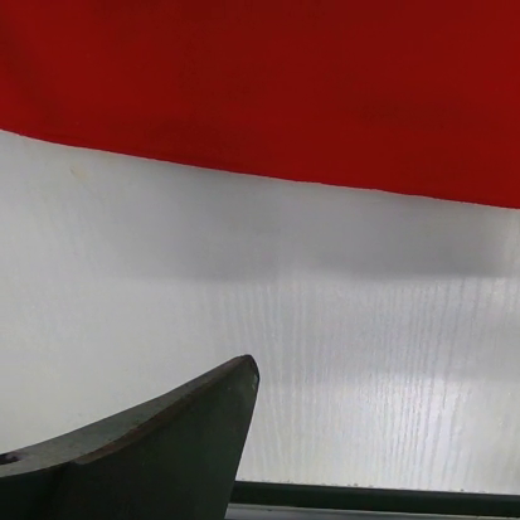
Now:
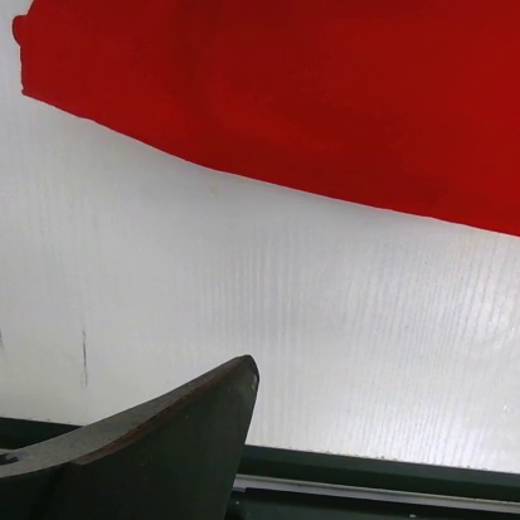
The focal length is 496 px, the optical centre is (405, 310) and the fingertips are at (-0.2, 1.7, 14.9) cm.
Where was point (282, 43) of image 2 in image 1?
out of view
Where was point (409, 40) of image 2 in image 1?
out of view
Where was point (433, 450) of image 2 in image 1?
[417, 473]
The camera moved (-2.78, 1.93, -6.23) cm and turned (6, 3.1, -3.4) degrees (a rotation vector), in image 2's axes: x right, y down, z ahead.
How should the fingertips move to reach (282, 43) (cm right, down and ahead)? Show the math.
Same point in image 1: out of view, so can't triangulate
Depth ≈ 19.6 cm
Right of the camera ≈ -4.9 cm
Down from the camera ≈ -10.7 cm
Offset = (right, down, depth) − fingertips = (-4.9, -10.7, 19.6) − (-0.2, 1.7, 14.9) = (-4.7, -12.4, 4.7) cm
Is that point where the fingertips would close? no
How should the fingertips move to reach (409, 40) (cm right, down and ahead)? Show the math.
Same point in image 1: out of view, so can't triangulate
Depth ≈ 19.8 cm
Right of the camera = (x − centre x) × depth ÷ focal length = (409 − 405) × 19.8 ÷ 496 = 0.2 cm
Down from the camera = (y − centre y) × depth ÷ focal length = (40 − 310) × 19.8 ÷ 496 = -10.8 cm
Offset = (right, down, depth) − fingertips = (0.2, -10.8, 19.8) − (-0.2, 1.7, 14.9) = (0.4, -12.5, 4.9) cm
Is that point where the fingertips would close? no
